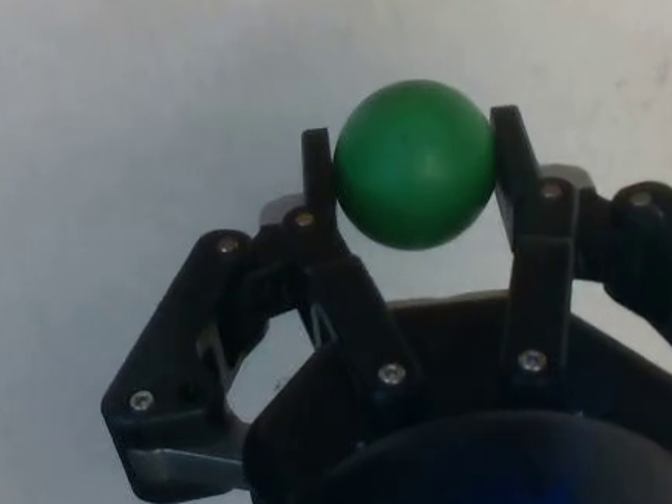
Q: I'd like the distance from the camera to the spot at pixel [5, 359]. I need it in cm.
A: ~51.5 cm
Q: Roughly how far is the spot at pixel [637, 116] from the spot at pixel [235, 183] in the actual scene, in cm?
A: ~17.9 cm
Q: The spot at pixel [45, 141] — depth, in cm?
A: ~44.0 cm
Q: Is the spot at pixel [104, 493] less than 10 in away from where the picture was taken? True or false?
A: false
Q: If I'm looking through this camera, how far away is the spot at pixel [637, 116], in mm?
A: ~407 mm
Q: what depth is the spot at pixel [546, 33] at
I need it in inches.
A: ~15.4 in
